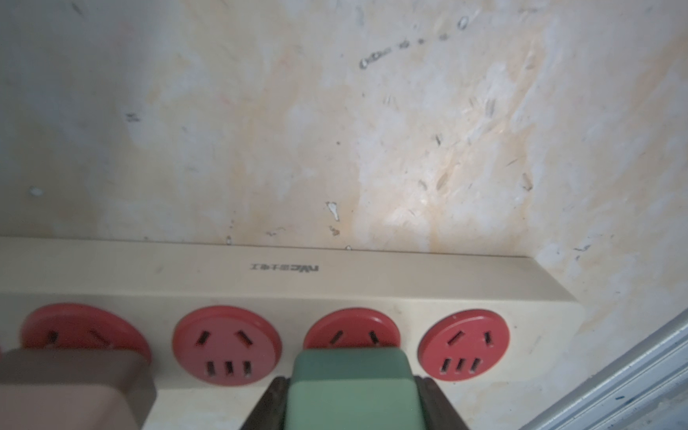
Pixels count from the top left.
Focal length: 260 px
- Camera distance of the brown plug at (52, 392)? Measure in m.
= 0.071
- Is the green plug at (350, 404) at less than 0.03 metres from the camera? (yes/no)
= No
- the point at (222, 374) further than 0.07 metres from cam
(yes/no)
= Yes
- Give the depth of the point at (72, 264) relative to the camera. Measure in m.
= 0.086
